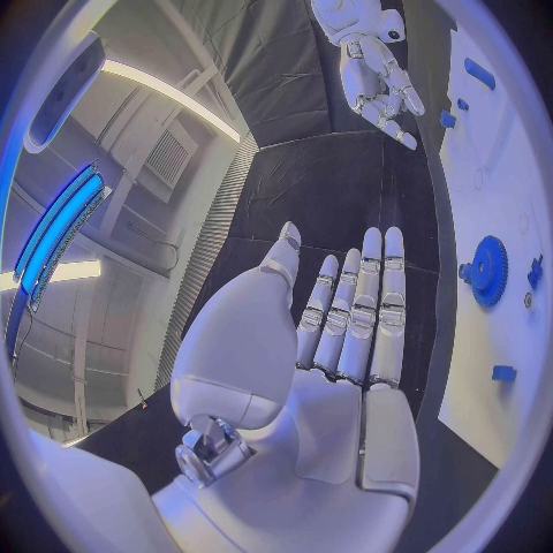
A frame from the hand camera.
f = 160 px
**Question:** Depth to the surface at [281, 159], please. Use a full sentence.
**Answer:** Measured from the camera, the surface at [281, 159] is 111.3 cm away.

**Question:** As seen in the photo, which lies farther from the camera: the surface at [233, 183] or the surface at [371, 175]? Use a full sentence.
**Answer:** Between the surface at [233, 183] and the surface at [371, 175], the more distant from the lens is the surface at [233, 183].

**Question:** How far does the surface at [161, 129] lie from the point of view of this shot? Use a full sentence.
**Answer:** The surface at [161, 129] has a depth from the camera of 121.9 cm.

